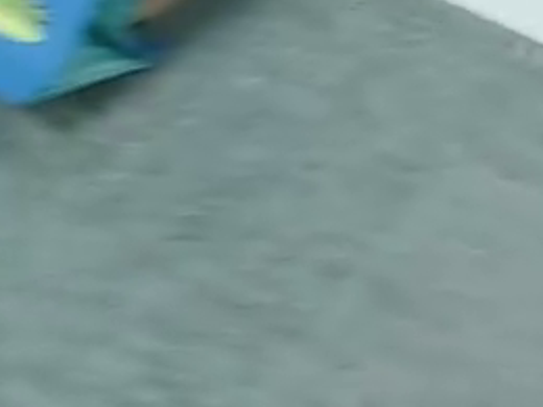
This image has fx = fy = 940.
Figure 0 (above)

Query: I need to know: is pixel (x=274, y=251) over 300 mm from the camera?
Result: Yep
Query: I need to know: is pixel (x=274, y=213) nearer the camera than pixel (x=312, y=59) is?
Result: Yep
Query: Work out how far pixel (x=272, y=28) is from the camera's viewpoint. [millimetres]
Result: 480 mm
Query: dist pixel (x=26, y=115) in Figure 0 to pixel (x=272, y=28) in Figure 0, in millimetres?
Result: 125 mm
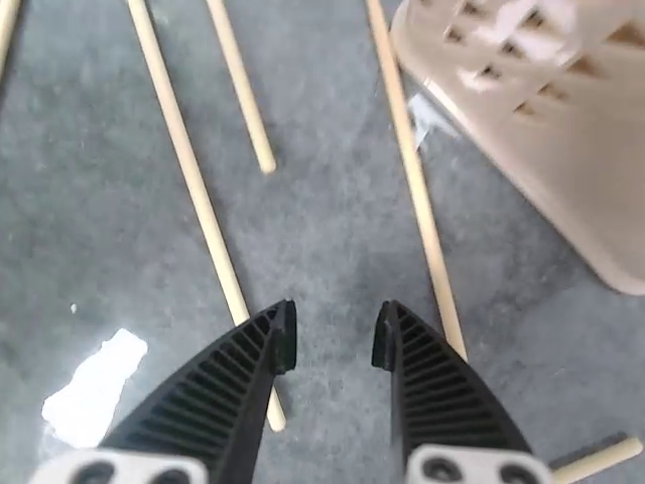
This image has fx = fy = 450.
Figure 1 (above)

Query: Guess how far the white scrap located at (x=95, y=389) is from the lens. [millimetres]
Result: 169 mm
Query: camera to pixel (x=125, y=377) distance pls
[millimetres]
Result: 170 mm
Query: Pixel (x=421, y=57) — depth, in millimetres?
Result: 170 mm
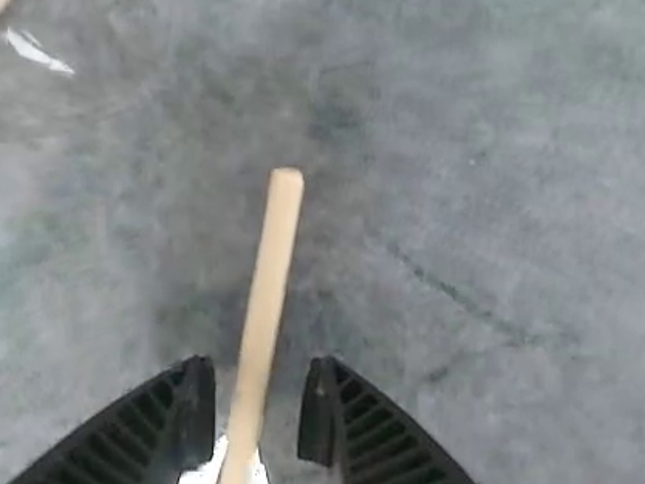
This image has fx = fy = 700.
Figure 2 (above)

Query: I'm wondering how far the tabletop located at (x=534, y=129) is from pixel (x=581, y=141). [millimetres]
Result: 8 mm
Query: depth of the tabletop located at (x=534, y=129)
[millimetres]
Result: 125 mm
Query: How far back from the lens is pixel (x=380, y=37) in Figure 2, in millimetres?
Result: 124 mm
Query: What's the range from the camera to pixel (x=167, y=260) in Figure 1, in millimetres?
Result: 172 mm
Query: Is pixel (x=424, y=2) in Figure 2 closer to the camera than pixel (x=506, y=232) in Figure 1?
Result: Yep
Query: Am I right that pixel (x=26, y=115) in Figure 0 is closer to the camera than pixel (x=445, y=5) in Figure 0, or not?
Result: Yep
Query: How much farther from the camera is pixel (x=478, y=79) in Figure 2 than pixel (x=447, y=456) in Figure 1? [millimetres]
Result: 50 mm
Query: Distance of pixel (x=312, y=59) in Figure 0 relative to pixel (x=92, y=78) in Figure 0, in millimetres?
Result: 103 mm
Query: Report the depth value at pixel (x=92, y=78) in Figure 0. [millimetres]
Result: 428 mm
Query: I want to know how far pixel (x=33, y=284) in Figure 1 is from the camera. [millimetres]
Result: 171 mm
